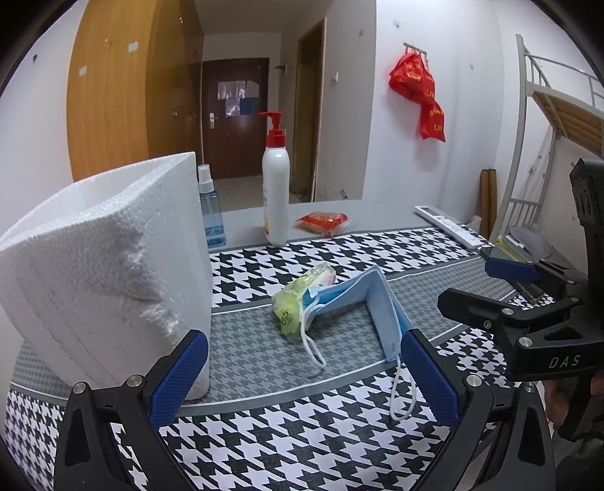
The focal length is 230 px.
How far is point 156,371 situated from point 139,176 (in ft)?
0.674

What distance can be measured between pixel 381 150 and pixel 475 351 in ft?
4.454

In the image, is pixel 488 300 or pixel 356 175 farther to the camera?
pixel 356 175

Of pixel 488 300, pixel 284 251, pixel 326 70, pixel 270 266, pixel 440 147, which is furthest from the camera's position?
pixel 326 70

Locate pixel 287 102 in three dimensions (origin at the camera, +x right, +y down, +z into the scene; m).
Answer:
(-0.221, -2.146, 2.569)

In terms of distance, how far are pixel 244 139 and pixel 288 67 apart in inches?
53.80

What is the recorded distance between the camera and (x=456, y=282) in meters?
0.299

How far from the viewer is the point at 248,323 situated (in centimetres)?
23.3

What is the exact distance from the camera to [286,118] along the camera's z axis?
270.8 cm

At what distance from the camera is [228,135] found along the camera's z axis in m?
3.117

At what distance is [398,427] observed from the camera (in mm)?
141

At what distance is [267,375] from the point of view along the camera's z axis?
0.603ft

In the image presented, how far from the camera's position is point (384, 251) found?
359 mm

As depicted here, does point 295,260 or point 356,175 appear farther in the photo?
point 356,175

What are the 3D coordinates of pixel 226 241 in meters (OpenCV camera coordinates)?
(-0.128, -0.035, 0.369)

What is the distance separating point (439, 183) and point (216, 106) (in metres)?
3.225

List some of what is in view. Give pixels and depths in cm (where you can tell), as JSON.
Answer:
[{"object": "red snack packet", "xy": [325, 223], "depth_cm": 38.9}, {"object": "white foam box", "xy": [102, 257]}, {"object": "blue face mask", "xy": [376, 299], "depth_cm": 23.5}, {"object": "blue spray bottle", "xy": [211, 212], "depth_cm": 32.8}, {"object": "green tissue pack", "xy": [298, 298], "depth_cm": 21.7}, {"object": "white pump bottle", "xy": [276, 189], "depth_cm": 30.9}]

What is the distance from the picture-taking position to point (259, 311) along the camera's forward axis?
24.7 centimetres
